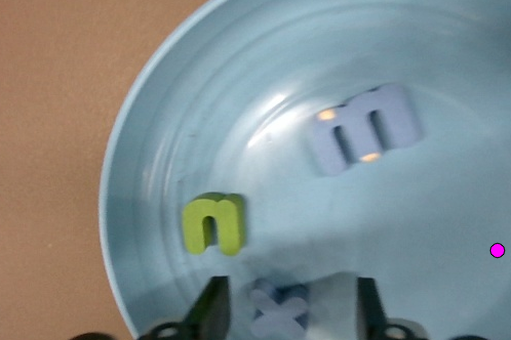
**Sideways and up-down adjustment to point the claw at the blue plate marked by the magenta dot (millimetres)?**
right by 82mm / up by 28mm

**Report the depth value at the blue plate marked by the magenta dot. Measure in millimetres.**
156mm

